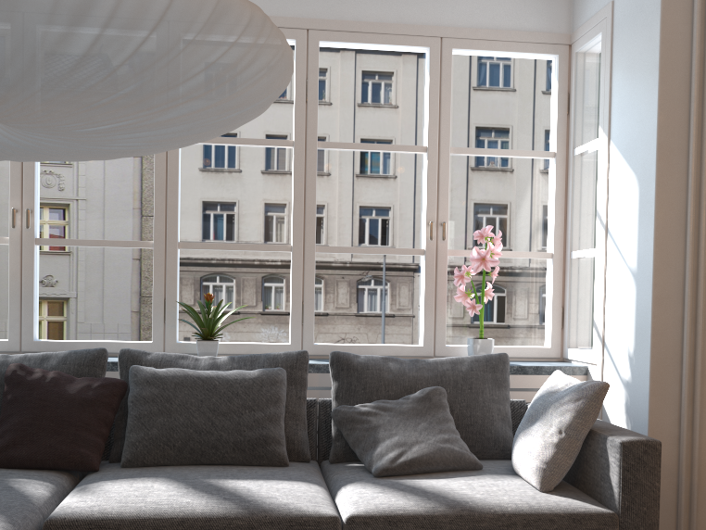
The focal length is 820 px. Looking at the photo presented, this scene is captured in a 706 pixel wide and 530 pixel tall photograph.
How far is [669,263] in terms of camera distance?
135 inches

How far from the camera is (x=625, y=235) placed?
3673 mm

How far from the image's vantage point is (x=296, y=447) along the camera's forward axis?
340 centimetres

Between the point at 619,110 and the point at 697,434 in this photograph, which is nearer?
the point at 697,434

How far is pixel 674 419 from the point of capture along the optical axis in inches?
134

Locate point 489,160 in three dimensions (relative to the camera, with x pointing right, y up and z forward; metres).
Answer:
(8.93, 6.77, 54.20)

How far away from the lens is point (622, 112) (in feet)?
12.4

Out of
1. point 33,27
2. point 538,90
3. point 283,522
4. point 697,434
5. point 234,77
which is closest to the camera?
point 33,27

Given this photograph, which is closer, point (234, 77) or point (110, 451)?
point (234, 77)

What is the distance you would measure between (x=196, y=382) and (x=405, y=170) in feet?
180

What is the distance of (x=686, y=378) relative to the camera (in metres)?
3.37

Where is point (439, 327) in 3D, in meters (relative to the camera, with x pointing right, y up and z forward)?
(0.45, -0.33, 4.25)

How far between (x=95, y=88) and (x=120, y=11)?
0.69ft

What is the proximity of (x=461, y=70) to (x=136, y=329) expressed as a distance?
28570mm

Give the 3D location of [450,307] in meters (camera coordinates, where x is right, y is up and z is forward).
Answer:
(6.45, -2.80, 54.04)

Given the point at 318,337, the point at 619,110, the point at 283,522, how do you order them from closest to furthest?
the point at 283,522 < the point at 619,110 < the point at 318,337

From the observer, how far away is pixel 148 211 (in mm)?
58702

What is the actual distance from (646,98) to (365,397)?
1.75 m

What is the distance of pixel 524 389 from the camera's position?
430cm

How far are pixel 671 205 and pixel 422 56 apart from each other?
184 feet

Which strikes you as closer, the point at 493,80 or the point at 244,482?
the point at 244,482

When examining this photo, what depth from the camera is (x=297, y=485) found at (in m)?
2.94

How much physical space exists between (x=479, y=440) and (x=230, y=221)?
56.8m
